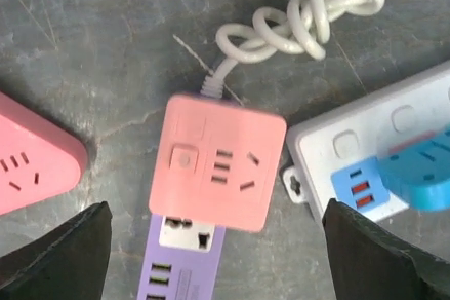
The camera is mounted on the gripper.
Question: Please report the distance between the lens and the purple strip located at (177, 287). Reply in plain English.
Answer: 11.4 in.

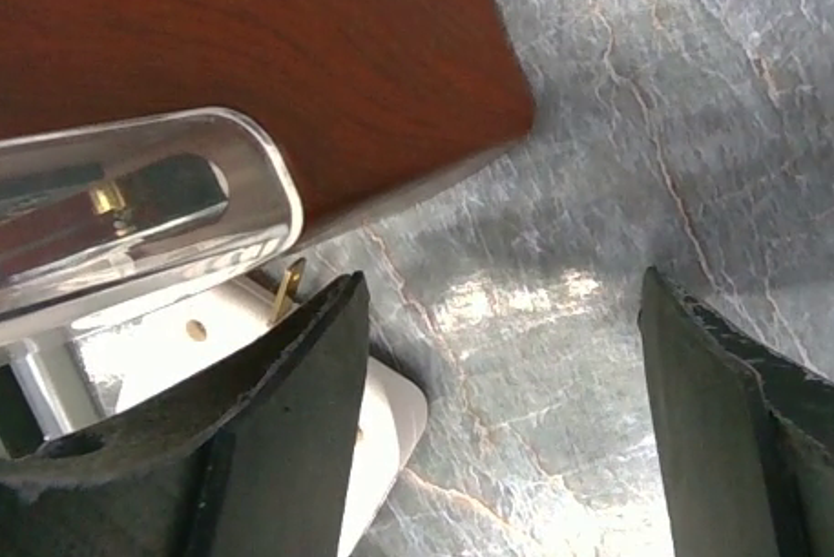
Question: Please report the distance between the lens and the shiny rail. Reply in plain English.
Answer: 2.5 in.

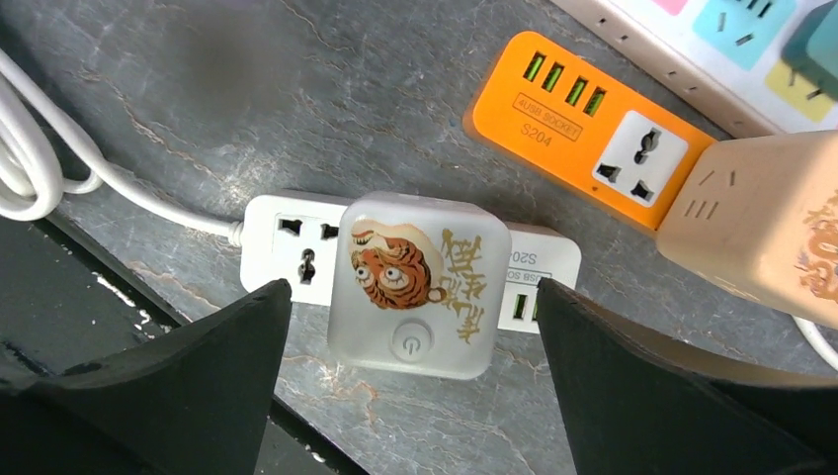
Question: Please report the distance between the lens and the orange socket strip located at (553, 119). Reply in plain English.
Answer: 7.4 in.

